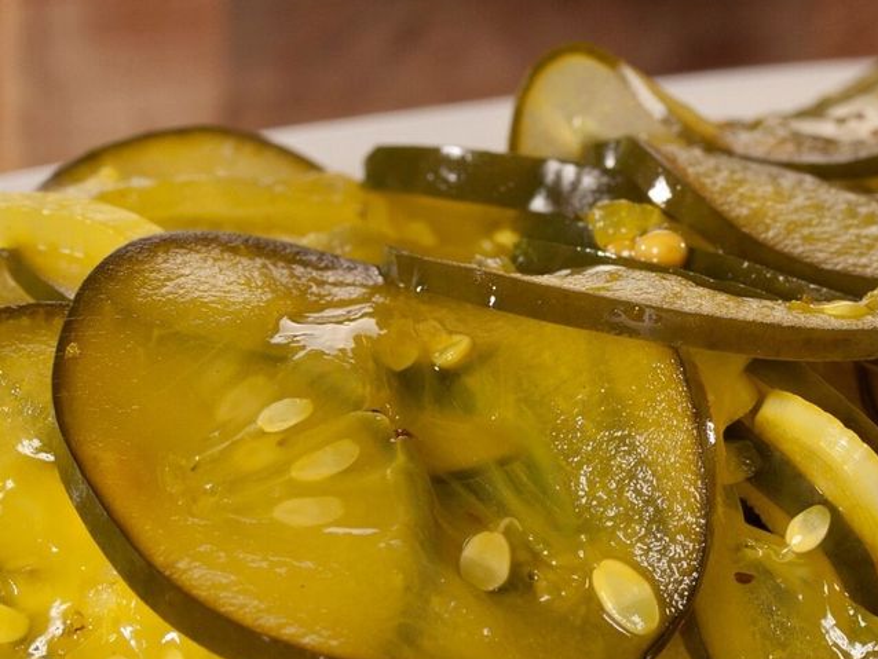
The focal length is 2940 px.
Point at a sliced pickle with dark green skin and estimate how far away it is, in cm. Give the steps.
Pixel: (346, 494)
Edge pixels: (54, 370), (697, 575)
Size in the image = sqrt((697 - 54)**2 + (575 - 370)**2) = 675 px
Actual size ~ 4.6 cm
Depth = focal length * actual size / size in the image = 2940 * 4.6 / 675 = 20.0 cm
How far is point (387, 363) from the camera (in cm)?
20.7
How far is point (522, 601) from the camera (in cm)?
19.7
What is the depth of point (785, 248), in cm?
22.6
